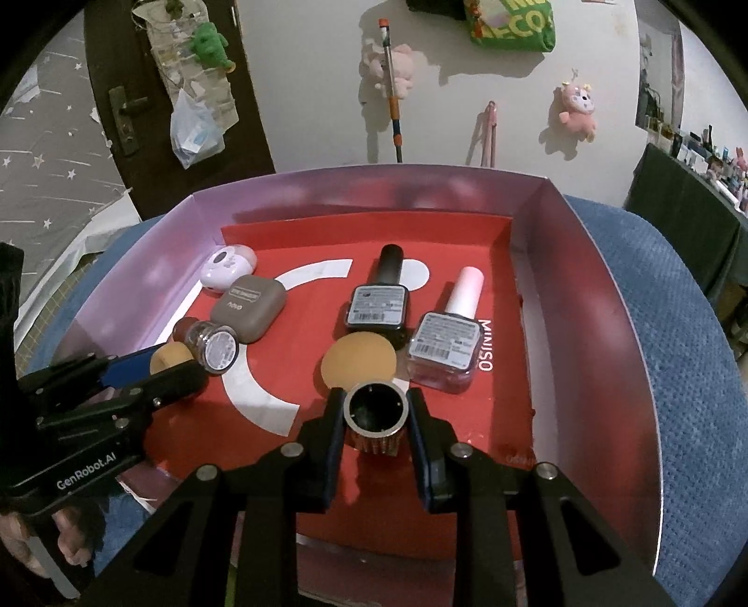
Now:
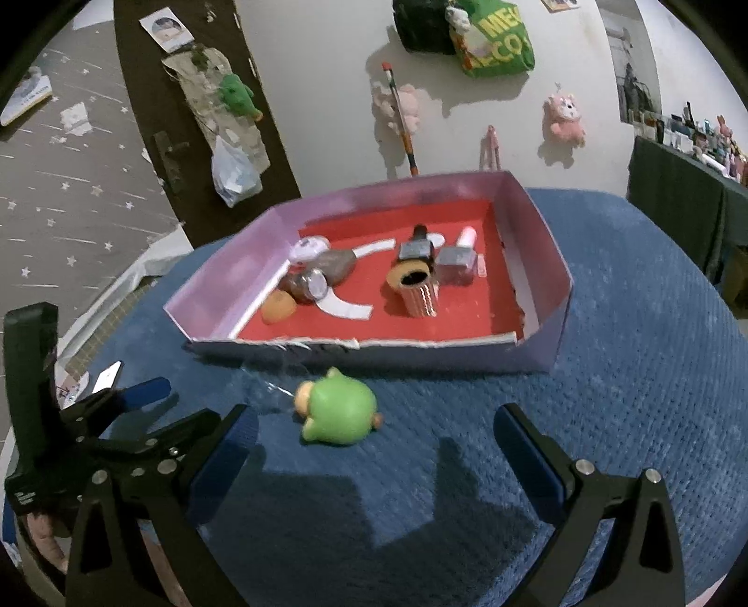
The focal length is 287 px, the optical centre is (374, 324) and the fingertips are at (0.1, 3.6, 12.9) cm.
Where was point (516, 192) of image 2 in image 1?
[557, 211]
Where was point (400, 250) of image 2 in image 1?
[353, 304]
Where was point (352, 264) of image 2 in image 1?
[280, 306]
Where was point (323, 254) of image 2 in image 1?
[240, 283]
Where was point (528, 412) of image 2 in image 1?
out of view
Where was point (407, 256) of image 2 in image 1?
[362, 320]
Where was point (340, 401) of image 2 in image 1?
out of view
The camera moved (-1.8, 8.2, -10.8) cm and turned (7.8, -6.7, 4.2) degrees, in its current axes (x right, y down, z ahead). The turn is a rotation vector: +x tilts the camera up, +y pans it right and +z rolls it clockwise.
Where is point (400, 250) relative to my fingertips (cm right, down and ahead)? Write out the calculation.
Same point in image 1: (353, 304)
Lens distortion: small
With the camera's turn undone = (353, 304) rotated by (-7.8, 6.7, -4.2) degrees = (387, 343)
Shift in y = 343 − 250 = 93 px
Pixels from centre = 343 − 324 = 19 px
Depth = (focal length × move down − pixels from centre × move ahead) / shift = (287 × 8.2 − 19 × (-10.8)) / 93 = (2353.4 − (-205.2)) / 93 = 2558.6 / 93 = 27.5 cm
Right of the camera ≈ 2.6 cm
Down from the camera ≈ -7.3 cm
From the fingertips = (right, down, depth) − fingertips = (2.6, -7.3, 27.5) − (0.1, 3.6, 12.9) = (2.5, -10.9, 14.6) cm
Would closing now pinch that exact spot? no
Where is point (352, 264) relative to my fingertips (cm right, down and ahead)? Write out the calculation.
Same point in image 1: (280, 306)
Lens distortion: small
With the camera's turn undone = (280, 306) rotated by (-7.8, 6.7, -4.2) degrees = (316, 351)
Shift in y = 351 − 264 = 87 px
Pixels from centre = 351 − 324 = 27 px
Depth = (focal length × move down − pixels from centre × move ahead) / shift = (287 × 8.2 − 27 × (-10.8)) / 87 = (2353.4 − (-291.6)) / 87 = 2645 / 87 = 30.4 cm
Right of the camera = (x − centre x) × depth / focal length = (352 − 374) × 30.4 / 287 = -2.3 cm
Down from the camera = (y − centre y) × depth / focal length = (264 − 324) × 30.4 / 287 = -6.4 cm
From the fingertips = (right, down, depth) − fingertips = (-2.3, -6.4, 30.4) − (0.1, 3.6, 12.9) = (-2.4, -10.0, 17.5) cm
Would closing now pinch that exact spot? no
